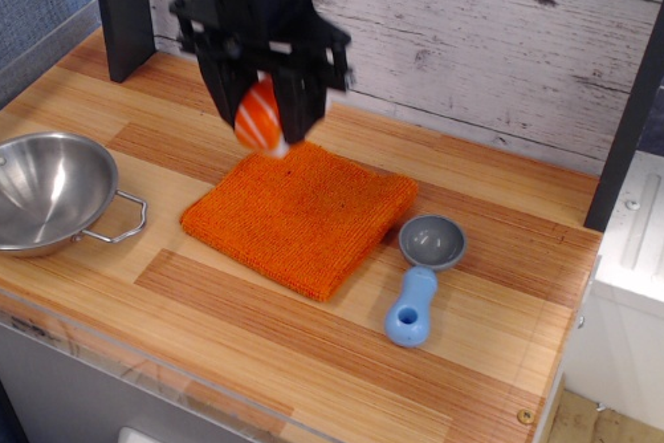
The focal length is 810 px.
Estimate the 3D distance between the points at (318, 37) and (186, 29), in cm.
8.3
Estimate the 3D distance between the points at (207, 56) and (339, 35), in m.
0.073
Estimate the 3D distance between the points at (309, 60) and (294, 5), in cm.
3.0
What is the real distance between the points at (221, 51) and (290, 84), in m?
0.046
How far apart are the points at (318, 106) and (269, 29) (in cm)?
5.9
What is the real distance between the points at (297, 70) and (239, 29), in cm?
3.4
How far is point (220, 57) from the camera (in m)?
0.408
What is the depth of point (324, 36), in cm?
37.2
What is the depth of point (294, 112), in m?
0.399
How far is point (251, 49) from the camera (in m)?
0.405
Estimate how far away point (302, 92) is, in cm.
38.8
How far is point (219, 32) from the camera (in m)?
0.408
